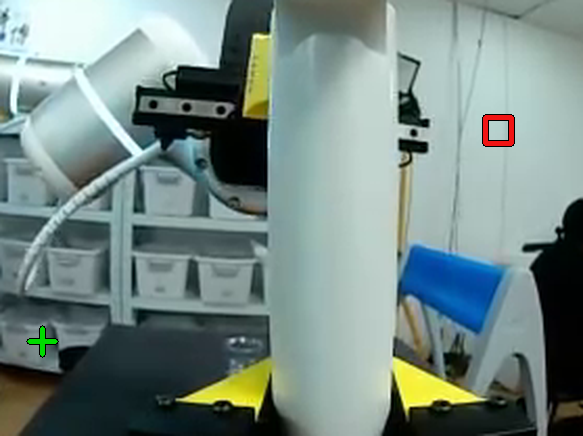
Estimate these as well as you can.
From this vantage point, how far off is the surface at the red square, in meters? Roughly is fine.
It's roughly 2.9 meters from the lens.
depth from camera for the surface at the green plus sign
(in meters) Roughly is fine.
It's roughly 2.0 meters from the lens.
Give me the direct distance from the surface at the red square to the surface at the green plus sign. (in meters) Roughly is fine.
Just about 3.2 meters.
